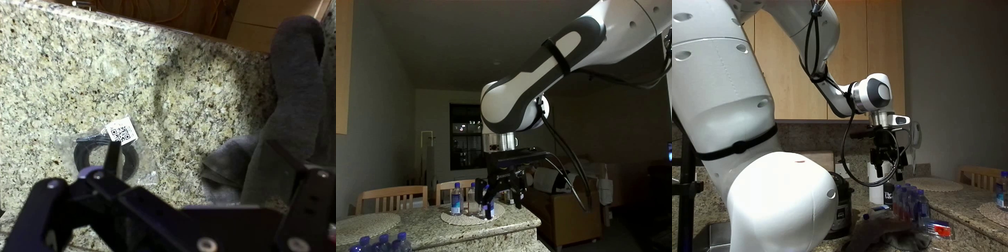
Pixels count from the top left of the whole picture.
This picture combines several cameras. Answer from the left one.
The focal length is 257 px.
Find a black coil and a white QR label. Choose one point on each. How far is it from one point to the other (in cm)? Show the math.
Black coil: pixel (81, 156), depth ≈ 54.2 cm
White QR label: pixel (126, 130), depth ≈ 51.0 cm
Offset in the image plane ≈ 11.2 cm
Depth offset = 54.2 - 51.0 = 3.2 cm
Straight-line distance = sqrt(offset in the image plane^2 + depth offset^2) = sqrt(11.2^2 + 3.2^2) = 11.6 cm
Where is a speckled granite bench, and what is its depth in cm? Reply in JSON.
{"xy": [52, 88], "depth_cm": 50.3}
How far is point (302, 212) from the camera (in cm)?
8.5
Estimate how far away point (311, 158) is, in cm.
45.2
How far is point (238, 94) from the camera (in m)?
0.487
